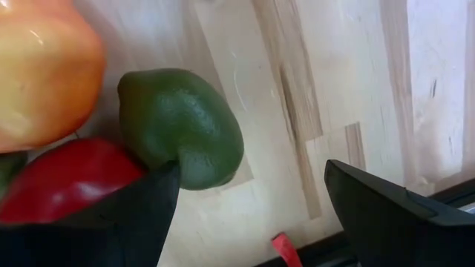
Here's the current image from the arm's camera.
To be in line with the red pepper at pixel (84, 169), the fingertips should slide 7.9 centimeters to the left.
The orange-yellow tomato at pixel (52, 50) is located 9.6 centimeters from the end effector's fingertips.
